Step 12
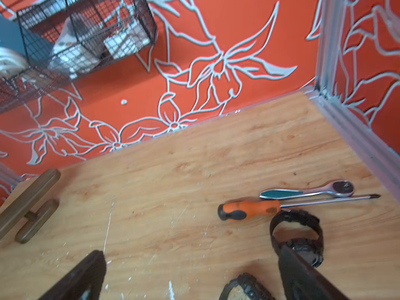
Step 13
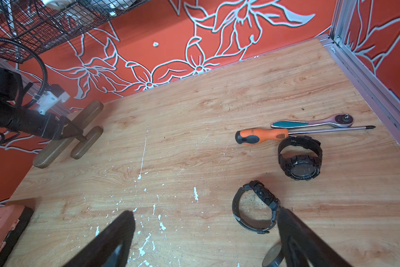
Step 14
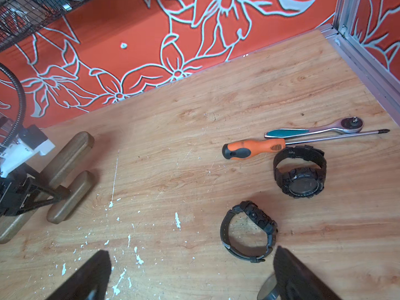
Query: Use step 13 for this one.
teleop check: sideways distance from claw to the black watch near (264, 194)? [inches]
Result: right 3.6 inches
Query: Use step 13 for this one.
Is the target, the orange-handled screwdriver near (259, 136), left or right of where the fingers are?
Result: right
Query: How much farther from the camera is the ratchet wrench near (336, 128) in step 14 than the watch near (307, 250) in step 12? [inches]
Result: 2.8 inches
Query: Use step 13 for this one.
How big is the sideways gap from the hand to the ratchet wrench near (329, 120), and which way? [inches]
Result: right 10.0 inches
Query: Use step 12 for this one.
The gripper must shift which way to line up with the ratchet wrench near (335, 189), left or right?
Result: right
